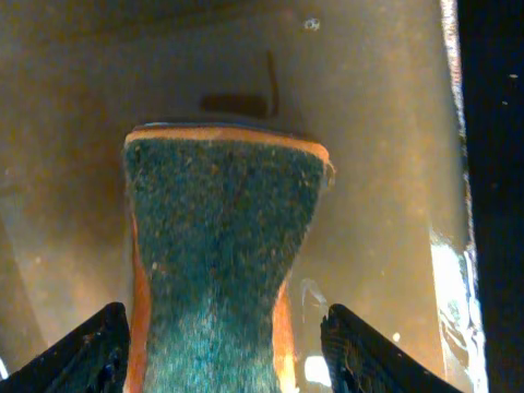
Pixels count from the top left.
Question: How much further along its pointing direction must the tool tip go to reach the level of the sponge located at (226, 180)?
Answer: Along the tool axis, the sponge located at (226, 180) sits beyond the tool tip by 11 millimetres.

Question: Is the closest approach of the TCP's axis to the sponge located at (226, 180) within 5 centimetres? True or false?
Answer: true

